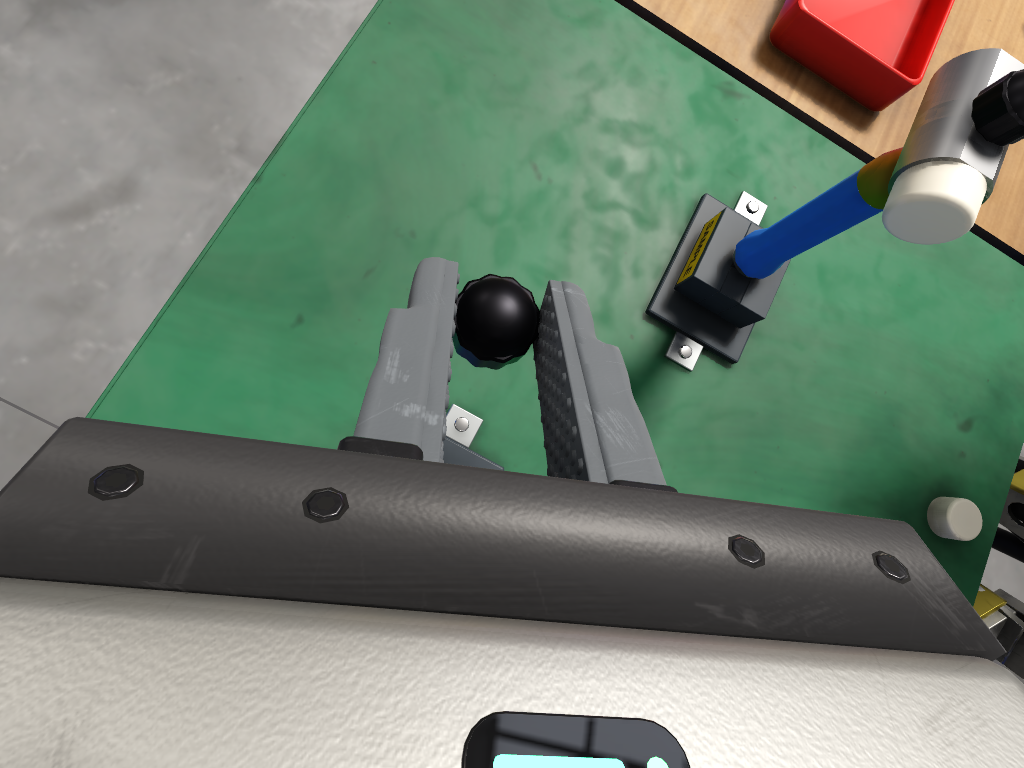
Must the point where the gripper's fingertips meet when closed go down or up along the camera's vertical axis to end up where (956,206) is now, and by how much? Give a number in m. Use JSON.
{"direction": "up", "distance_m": 0.046}

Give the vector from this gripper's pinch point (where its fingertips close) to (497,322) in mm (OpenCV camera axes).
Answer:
(0, 7, -12)

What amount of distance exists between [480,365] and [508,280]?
0.081 feet

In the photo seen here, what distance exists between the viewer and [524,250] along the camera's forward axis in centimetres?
39.3

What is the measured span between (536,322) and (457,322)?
21 mm

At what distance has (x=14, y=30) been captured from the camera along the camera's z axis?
1.106 m

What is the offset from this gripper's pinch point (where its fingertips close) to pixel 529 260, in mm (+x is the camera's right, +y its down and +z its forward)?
(17, -67, 241)

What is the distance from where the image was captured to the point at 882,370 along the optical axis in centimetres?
43.5

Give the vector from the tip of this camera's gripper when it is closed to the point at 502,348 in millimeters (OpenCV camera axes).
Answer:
(2, 14, -10)

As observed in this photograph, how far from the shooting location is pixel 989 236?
476mm

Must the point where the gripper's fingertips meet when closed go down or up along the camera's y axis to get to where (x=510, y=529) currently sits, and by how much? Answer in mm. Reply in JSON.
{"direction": "down", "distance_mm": 40}

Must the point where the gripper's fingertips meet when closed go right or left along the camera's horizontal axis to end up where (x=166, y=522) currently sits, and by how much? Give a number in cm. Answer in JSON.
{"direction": "left", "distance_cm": 3.0}

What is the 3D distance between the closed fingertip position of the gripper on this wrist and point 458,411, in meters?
0.221

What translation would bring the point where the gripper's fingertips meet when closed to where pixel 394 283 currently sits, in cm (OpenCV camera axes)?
(-7.7, -4.6, 22.2)

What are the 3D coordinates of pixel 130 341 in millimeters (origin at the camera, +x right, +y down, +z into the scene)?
(-757, -84, 1070)

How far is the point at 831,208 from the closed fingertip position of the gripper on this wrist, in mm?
233

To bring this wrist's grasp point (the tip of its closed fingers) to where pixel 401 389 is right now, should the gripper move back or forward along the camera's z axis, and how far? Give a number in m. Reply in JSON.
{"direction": "back", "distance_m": 0.055}

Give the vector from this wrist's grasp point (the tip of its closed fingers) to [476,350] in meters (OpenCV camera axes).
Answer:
(-0.005, 0.014, -0.008)

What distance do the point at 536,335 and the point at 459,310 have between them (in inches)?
0.86

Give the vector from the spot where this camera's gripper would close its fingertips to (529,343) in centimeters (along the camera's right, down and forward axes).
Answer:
(0.9, 1.2, -0.5)
